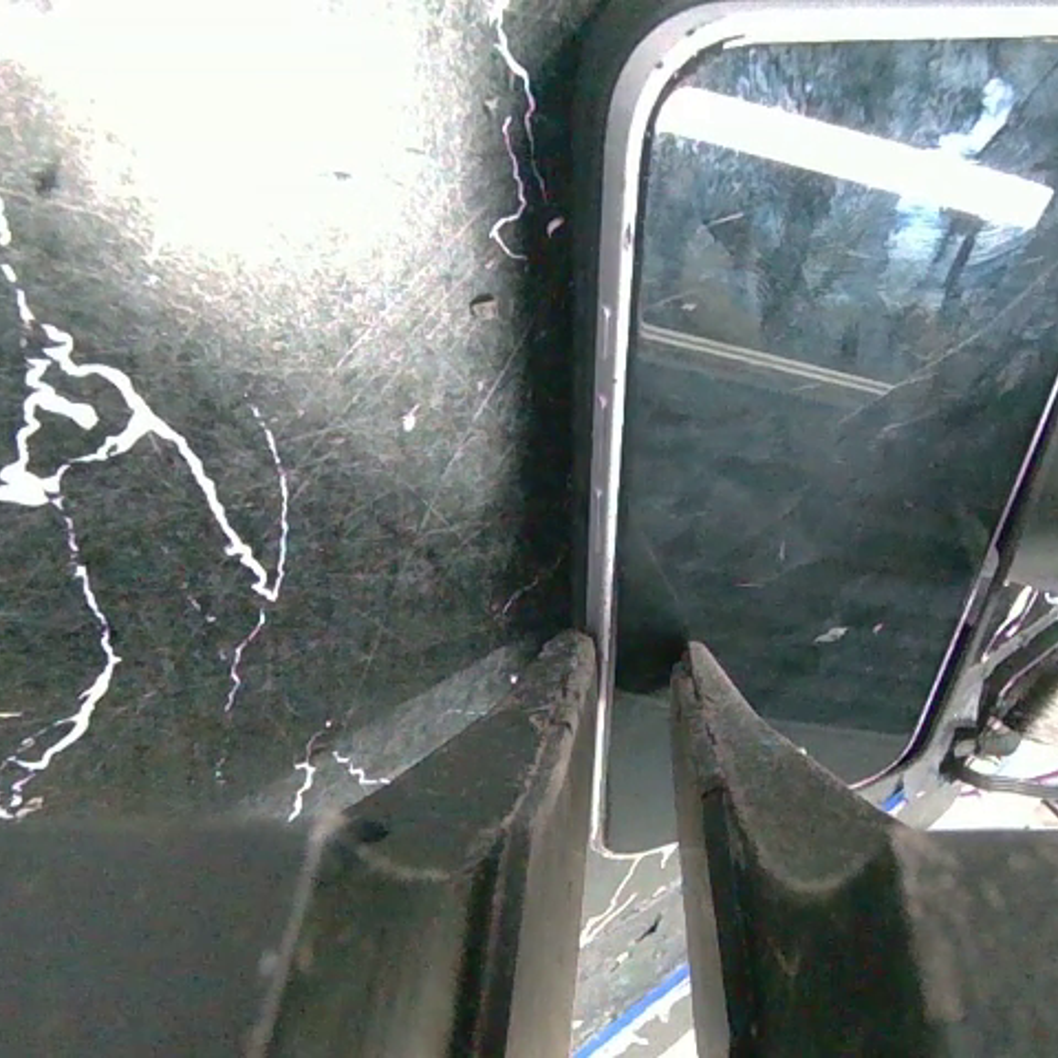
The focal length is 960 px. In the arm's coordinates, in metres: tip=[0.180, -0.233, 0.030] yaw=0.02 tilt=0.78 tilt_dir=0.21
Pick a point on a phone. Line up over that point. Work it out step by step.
Phone: at (865, 164)
Spot straight below the gripper: (628, 651)
Error right in the picture ≈ 0.026 m
Error up in the picture ≈ 0.072 m
Picture right, in the arm's axes = (cos(yaw), sin(yaw)) = (cos(0.02), sin(0.02)) = (1.000, 0.020)
Picture up, in the arm's axes = (-sin(yaw), cos(yaw)) = (-0.020, 1.000)
Move = error right · picture right + error up · picture up = 0.026 · (1.000, 0.020) + 0.072 · (-0.020, 1.000) = (0.025, 0.073) m
Goal = tip + move = (0.180, -0.233) + (0.025, 0.073) = (0.205, -0.160) m
Length of the move = √(0.025² + 0.073²) = 0.077 m
Already lined up (within 0.02 m)? 0.077 ≥ 0.02, so no
